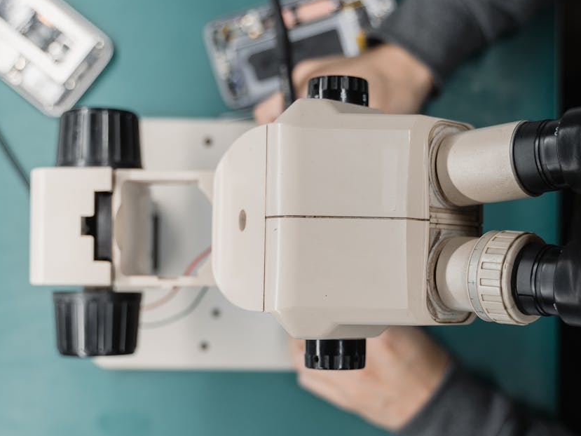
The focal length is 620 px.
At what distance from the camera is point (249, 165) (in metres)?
0.39

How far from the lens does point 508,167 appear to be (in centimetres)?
34

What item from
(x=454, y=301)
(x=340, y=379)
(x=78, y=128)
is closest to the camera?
(x=454, y=301)

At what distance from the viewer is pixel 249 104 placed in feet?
2.27

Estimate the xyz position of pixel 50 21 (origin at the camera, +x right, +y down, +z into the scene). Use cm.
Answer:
(-26, -21, 69)

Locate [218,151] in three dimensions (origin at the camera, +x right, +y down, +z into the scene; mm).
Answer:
(-74, -69, 651)

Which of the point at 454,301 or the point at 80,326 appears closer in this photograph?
the point at 454,301

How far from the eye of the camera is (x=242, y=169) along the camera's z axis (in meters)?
0.40

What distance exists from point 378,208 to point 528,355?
406 millimetres

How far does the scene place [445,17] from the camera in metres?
0.64

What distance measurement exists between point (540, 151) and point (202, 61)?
0.46 metres

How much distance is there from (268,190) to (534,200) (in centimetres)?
41

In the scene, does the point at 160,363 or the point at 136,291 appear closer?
the point at 136,291

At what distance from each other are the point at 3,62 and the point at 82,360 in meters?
0.33

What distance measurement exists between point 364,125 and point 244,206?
0.09 metres

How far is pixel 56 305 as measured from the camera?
1.67 ft

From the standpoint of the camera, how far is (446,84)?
68 cm

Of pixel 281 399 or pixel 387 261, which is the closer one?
pixel 387 261

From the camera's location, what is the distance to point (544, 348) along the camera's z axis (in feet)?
2.18

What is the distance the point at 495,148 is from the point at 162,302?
0.41 metres

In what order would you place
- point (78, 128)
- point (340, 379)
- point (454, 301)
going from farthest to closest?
point (340, 379)
point (78, 128)
point (454, 301)

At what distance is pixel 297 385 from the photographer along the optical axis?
0.67 meters

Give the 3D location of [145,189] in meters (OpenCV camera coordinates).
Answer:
(-0.12, -0.02, 0.54)
